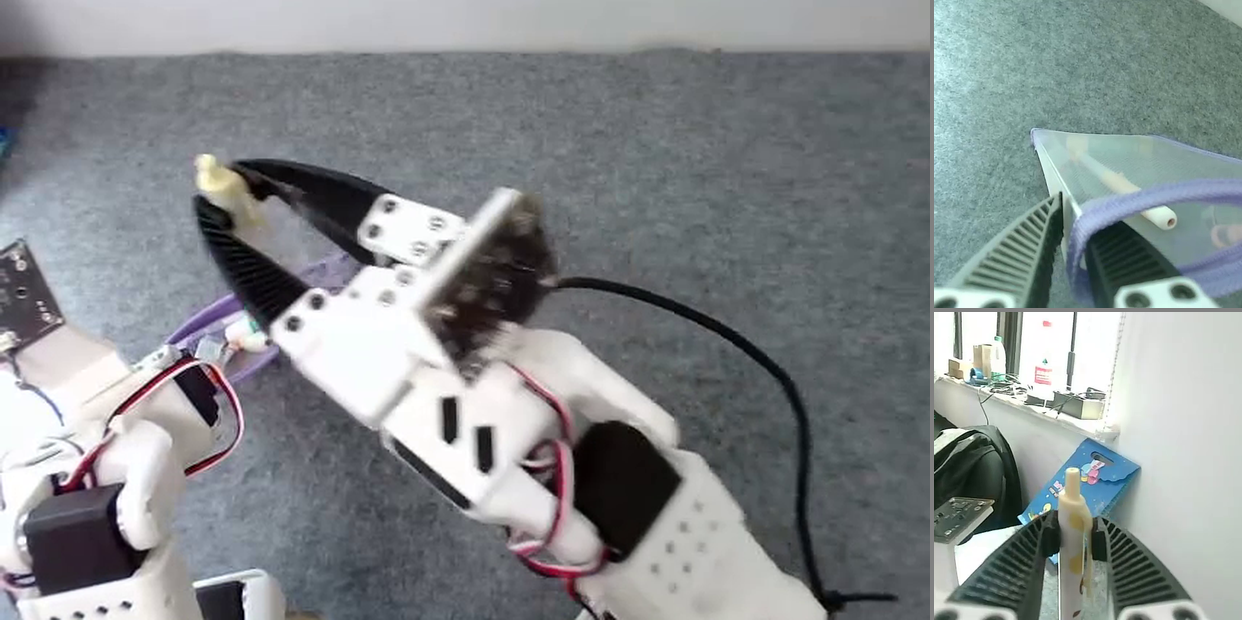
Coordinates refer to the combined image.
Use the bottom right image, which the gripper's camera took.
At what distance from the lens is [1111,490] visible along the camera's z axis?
1.988 ft

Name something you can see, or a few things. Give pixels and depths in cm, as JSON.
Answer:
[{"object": "cream spotted pen", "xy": [1071, 488], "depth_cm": 11.9}]

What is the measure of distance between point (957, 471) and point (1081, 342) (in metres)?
0.558

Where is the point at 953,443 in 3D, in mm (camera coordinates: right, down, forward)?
(-408, -68, 900)

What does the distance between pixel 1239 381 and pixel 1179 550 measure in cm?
31.8

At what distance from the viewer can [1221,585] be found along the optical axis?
0.487 metres

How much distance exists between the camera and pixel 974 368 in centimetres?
158.3

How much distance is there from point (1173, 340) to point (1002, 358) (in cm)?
121.3

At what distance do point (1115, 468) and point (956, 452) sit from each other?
0.510 meters

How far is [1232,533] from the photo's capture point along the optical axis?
0.466 meters

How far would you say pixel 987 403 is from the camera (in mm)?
1219

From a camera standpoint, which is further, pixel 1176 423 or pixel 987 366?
pixel 987 366

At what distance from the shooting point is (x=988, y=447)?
89.2 centimetres

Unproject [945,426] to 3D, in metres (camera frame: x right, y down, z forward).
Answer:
(-0.780, -0.216, 1.615)

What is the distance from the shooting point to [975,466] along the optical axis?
2.858ft

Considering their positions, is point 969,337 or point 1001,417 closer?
point 1001,417

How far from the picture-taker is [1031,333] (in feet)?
4.538

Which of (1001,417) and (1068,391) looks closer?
(1068,391)
